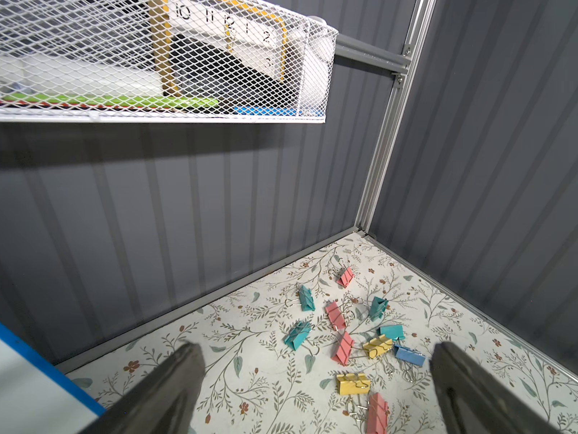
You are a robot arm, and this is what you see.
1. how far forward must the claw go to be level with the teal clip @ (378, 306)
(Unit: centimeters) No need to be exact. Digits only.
29
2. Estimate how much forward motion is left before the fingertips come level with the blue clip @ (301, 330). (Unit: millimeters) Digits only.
245
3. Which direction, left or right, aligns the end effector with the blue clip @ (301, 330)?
left
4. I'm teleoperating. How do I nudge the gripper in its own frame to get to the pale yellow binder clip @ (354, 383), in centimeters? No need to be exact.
6 right, 30 down and 17 forward
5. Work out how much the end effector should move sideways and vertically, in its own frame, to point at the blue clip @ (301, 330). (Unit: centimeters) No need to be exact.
2 left and 29 down
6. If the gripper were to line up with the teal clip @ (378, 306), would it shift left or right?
right
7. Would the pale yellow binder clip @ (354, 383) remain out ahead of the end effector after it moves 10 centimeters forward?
Yes
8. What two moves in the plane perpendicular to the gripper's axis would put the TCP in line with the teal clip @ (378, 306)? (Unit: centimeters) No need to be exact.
13 right and 28 down
